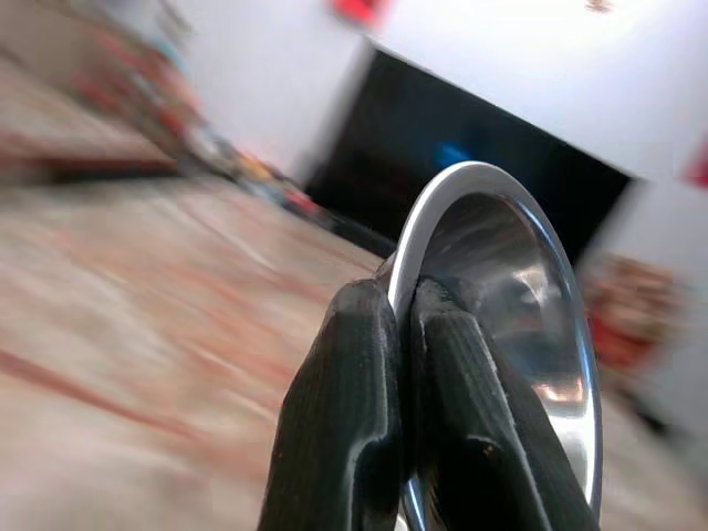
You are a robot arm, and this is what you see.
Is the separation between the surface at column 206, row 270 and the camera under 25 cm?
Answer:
no
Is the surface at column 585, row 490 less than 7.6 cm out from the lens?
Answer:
no
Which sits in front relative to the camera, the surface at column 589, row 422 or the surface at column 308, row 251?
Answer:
the surface at column 589, row 422
